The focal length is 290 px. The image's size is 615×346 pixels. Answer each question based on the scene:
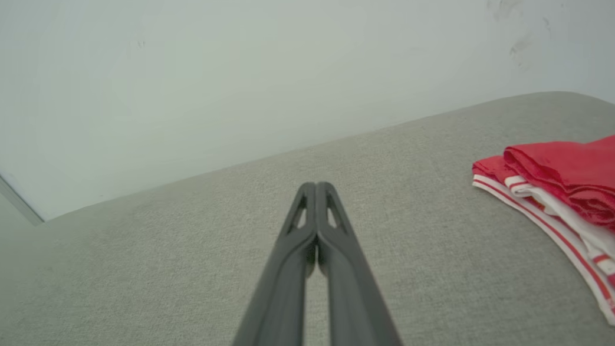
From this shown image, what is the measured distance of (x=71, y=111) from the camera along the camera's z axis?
74.0 centimetres

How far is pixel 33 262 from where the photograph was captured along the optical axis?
44.2cm

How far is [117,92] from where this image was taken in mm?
703

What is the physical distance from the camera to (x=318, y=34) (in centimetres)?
59.6

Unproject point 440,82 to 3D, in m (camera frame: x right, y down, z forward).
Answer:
(0.290, -0.197, 0.618)

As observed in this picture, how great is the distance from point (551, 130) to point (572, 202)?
0.603 feet

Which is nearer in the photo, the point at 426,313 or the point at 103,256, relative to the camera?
the point at 426,313

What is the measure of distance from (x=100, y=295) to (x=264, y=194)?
0.702ft

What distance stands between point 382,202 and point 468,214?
80mm

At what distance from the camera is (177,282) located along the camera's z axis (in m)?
0.29

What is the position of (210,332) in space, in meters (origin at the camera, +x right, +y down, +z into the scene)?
(-0.078, 0.128, 0.230)

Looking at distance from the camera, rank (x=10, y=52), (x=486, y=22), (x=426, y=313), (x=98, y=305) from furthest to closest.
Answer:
(x=10, y=52)
(x=486, y=22)
(x=98, y=305)
(x=426, y=313)

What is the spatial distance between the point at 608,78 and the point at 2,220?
1.65 metres

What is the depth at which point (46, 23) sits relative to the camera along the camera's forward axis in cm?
63.6

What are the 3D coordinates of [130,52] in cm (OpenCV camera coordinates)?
(-40.2, -27.3, 65.1)

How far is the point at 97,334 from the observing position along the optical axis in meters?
0.27

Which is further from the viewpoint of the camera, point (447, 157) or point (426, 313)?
point (447, 157)

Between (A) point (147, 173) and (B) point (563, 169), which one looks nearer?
(B) point (563, 169)

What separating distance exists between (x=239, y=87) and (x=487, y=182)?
1.824 feet

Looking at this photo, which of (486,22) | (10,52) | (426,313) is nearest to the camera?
(426,313)

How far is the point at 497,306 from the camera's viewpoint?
0.18 m

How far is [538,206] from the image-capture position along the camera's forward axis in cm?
22.8

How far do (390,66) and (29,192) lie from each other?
114.7 centimetres
